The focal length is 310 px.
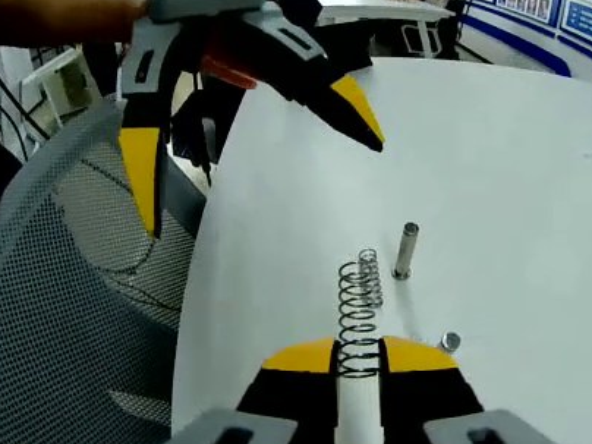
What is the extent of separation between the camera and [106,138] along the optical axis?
256mm

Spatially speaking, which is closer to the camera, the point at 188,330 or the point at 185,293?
the point at 188,330

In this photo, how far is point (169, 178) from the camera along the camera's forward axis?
320 mm

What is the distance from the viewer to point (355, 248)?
0.929ft

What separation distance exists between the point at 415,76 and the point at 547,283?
0.53 metres

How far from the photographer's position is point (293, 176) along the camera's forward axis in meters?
0.37

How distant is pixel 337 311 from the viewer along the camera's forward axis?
24.1cm

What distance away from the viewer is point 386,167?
364mm

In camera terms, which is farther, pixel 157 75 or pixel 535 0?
pixel 535 0

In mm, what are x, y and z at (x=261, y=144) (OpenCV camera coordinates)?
(-51, -108, 428)

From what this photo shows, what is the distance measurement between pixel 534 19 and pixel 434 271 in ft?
10.77

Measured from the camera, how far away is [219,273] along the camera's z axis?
0.916ft

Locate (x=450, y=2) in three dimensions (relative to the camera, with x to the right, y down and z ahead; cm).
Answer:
(116.8, -179.2, 180.6)

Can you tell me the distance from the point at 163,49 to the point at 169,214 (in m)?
0.22

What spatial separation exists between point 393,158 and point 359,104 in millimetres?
225

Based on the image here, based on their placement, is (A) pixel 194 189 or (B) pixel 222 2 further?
(A) pixel 194 189

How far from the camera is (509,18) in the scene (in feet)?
7.21
